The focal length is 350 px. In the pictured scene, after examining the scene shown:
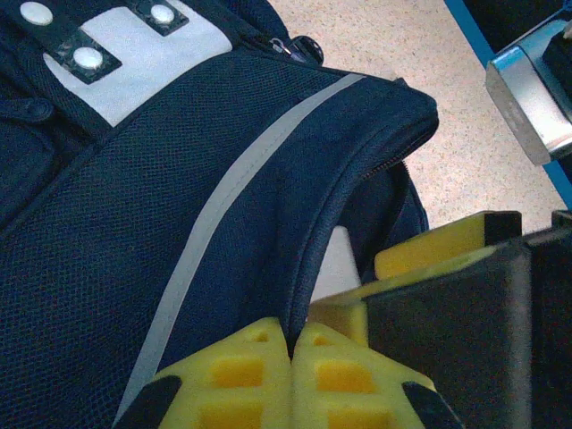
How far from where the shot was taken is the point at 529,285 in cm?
7.0

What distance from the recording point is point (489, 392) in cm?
7.3

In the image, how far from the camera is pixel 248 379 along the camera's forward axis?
0.070m

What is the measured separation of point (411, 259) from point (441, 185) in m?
0.222

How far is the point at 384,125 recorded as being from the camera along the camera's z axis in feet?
0.368

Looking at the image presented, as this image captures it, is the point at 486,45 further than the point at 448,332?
Yes

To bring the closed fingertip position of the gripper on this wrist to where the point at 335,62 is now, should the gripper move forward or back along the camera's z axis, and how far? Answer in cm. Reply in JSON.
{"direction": "forward", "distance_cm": 26.8}

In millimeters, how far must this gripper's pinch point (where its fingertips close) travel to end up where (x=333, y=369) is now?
25

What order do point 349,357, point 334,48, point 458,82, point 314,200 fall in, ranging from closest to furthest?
1. point 349,357
2. point 314,200
3. point 334,48
4. point 458,82

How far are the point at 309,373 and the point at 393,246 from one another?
144 mm

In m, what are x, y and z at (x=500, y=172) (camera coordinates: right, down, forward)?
(0.265, -0.052, 0.427)

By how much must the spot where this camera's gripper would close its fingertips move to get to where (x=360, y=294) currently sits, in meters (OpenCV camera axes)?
(0.019, -0.012, 0.003)

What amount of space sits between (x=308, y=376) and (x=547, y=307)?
54 millimetres

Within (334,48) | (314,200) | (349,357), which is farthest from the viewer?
(334,48)

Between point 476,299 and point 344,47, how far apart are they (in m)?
0.358

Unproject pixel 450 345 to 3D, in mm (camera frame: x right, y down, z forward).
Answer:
(37, 29, 77)

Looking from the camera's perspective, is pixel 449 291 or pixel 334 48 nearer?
pixel 449 291

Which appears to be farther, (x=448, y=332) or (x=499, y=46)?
(x=499, y=46)

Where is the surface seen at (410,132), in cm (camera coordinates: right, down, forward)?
(4.3, -2.8, 12.0)

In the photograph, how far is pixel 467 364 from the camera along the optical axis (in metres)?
0.075

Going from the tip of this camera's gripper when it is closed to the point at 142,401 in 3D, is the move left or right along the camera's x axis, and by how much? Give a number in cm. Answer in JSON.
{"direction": "left", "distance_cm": 2.4}

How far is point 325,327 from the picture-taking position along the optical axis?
0.276 ft

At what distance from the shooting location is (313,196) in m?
0.101

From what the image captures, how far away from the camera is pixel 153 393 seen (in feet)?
0.190

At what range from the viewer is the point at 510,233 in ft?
0.549

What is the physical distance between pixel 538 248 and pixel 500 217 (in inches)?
4.38

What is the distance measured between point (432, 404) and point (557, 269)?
0.132 feet
